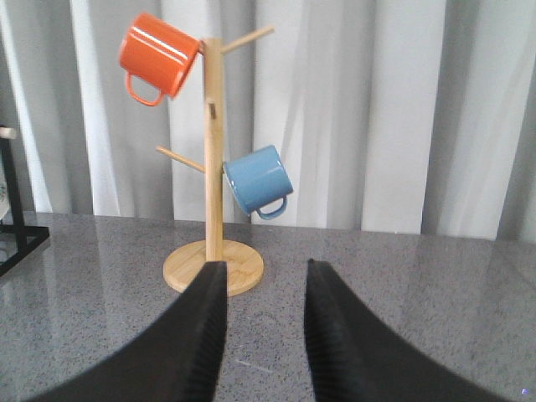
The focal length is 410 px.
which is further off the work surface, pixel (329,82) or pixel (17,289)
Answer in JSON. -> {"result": "pixel (329,82)"}
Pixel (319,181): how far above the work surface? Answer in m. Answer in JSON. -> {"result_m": 0.080}
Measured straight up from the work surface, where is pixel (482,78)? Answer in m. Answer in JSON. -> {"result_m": 0.248}
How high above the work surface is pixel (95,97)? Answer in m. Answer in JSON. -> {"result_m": 0.200}
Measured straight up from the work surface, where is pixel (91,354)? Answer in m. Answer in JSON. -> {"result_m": 0.000}
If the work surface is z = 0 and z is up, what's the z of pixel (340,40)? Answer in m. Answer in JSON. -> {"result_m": 0.292}
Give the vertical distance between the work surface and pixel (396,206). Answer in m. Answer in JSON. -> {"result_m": 0.047}
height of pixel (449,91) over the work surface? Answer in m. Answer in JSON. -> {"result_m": 0.227}
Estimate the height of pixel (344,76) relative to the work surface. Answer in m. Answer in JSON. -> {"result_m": 0.243}
